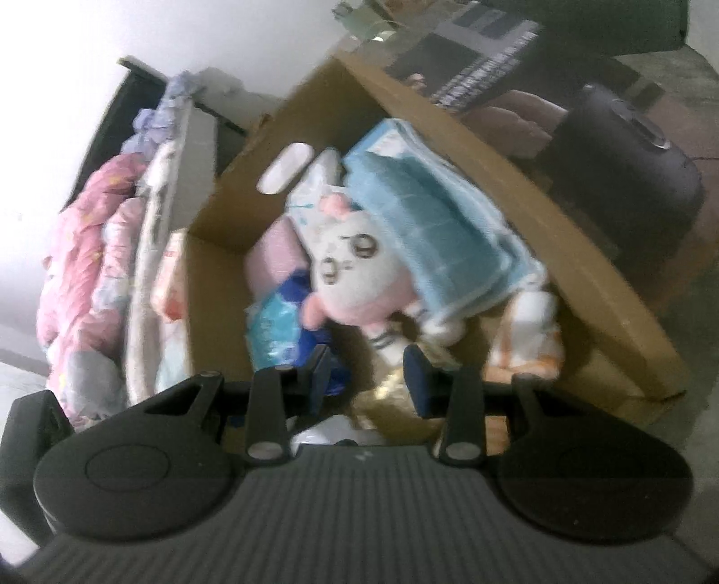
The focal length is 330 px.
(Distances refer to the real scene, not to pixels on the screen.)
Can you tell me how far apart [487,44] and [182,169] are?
3.832 feet

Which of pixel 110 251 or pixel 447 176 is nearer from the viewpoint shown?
pixel 447 176

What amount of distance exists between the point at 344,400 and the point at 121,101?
1.996 metres

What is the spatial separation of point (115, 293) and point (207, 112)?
1.347 m

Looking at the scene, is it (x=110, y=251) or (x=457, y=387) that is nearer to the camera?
(x=457, y=387)

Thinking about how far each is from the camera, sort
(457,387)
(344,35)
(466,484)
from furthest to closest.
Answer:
1. (344,35)
2. (457,387)
3. (466,484)

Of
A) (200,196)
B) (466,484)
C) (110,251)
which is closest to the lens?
(466,484)

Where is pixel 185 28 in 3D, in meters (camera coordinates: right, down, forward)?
(-0.925, -1.277, 1.189)

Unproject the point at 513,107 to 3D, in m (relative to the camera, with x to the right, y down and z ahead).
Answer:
(0.183, -0.210, 0.351)

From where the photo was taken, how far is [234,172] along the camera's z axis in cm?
33.1

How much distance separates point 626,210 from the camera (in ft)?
0.764

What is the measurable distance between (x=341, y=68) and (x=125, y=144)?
1883 mm

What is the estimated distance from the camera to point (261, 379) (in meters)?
0.087

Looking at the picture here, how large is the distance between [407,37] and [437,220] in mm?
1472

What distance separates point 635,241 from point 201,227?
460 mm

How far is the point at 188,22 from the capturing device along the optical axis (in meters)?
1.166

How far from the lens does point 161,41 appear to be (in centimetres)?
118.6

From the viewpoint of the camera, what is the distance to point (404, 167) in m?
0.242

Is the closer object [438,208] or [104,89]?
[438,208]

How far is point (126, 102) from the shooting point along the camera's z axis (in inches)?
51.99

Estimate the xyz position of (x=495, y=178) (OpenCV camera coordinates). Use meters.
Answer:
(0.057, -0.043, 0.135)

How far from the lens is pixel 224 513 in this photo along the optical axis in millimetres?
40

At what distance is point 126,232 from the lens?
3.058ft
